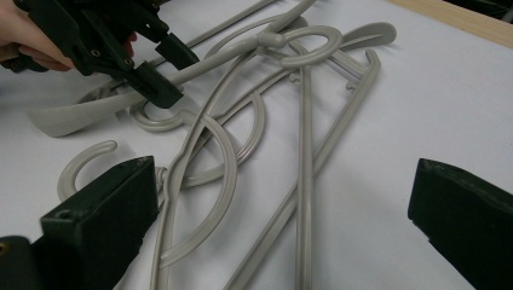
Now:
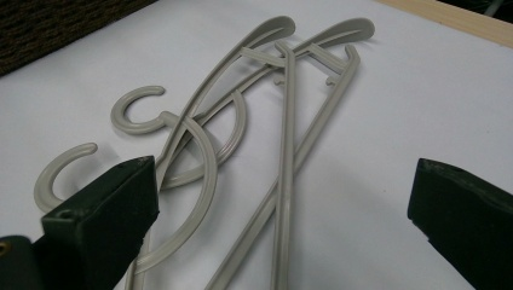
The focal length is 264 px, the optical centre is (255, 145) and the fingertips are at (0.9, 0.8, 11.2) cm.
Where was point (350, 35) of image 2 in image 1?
[371, 39]
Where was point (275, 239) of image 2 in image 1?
[297, 239]
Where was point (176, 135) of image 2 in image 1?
[194, 134]
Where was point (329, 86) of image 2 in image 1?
[349, 91]
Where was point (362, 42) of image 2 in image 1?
[383, 47]
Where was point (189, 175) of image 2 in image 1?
[208, 175]
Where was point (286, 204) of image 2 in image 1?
[307, 206]
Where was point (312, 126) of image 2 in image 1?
[332, 130]
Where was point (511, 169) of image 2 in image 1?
out of view
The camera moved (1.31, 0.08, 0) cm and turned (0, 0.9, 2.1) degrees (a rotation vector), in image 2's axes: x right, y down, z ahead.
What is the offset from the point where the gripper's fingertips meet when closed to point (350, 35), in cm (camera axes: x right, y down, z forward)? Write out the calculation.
Same point in image 1: (371, 39)
Lens distortion: small
With the camera's turn undone = (371, 39) rotated by (0, -0.9, -2.1) degrees = (362, 36)
Shift in x = 362 − 350 = 12 px
Pixels from centre = 362 − 255 = 107 px
Depth = (focal length × move right − pixels from centre × move ahead) / shift = (264 × 1.31 − 107 × 0) / 12 = (345.84 − 0) / 12 = 345.84 / 12 = 28.8 cm
Right of the camera ≈ 10.5 cm
Down from the camera ≈ -12.2 cm
Offset = (right, down, depth) − fingertips = (10.5, -12.2, 28.8) − (0.9, 0.8, 11.2) = (9.6, -13.0, 17.6) cm
Between the fingers? no
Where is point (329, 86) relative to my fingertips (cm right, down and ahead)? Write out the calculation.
Same point in image 1: (349, 91)
Lens distortion: small
With the camera's turn undone = (349, 91) rotated by (0, -0.9, -2.1) degrees = (342, 88)
Shift in x = 342 − 329 = 13 px
Pixels from centre = 342 − 255 = 87 px
Depth = (focal length × move right − pixels from centre × move ahead) / shift = (264 × 1.31 − 87 × 0) / 13 = (345.84 − 0) / 13 = 345.84 / 13 = 26.6 cm
Right of the camera = (x − centre x) × depth / focal length = (329 − 255) × 26.6 / 264 = 7.5 cm
Down from the camera = (y − centre y) × depth / focal length = (86 − 145) × 26.6 / 264 = -5.9 cm
Offset = (right, down, depth) − fingertips = (7.5, -5.9, 26.6) − (0.9, 0.8, 11.2) = (6.6, -6.7, 15.4) cm
Between the fingers? no
